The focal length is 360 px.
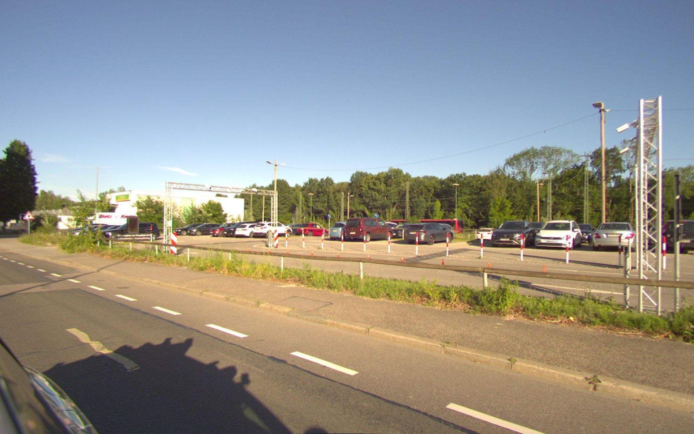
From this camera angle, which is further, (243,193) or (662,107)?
(243,193)

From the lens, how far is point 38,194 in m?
60.2

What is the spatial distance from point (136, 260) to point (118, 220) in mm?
53513

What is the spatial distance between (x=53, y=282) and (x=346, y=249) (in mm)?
13211

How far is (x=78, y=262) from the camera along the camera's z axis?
54.2ft

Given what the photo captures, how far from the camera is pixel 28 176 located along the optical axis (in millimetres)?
57969

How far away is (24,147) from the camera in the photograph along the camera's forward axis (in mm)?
58331

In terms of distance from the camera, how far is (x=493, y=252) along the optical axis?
1763cm

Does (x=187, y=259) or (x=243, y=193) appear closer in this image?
(x=187, y=259)

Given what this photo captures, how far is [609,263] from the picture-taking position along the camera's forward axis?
12904 millimetres

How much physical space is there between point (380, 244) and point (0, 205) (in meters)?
64.3

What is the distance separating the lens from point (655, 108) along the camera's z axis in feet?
20.7

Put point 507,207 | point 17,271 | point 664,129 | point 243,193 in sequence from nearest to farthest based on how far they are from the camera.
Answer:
point 664,129 < point 17,271 < point 243,193 < point 507,207

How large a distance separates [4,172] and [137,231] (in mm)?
46657

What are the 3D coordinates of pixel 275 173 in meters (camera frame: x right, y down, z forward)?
(-7.48, -4.63, 40.78)

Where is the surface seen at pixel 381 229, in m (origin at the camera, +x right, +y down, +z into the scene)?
(3.20, 1.08, 28.75)

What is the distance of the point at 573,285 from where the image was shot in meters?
8.46

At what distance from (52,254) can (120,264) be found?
1018 centimetres

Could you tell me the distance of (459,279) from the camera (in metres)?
9.56

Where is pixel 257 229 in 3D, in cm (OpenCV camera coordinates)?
(-811, 126, 3494)

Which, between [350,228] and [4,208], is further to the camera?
[4,208]

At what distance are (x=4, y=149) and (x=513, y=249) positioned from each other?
72.8 m

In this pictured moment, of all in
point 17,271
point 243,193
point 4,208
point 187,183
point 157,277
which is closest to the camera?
point 157,277
